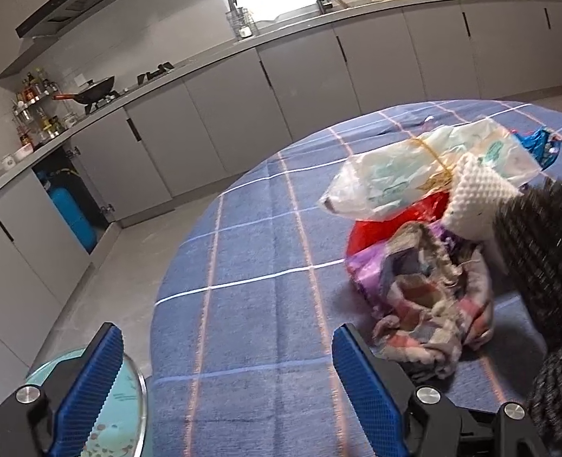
What's the distance to the counter located at 279,65 from the camera position?

163.6 centimetres

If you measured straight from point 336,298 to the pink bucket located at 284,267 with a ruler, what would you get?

Pink bucket not found

Point to the crumpled patterned rag.

431,309

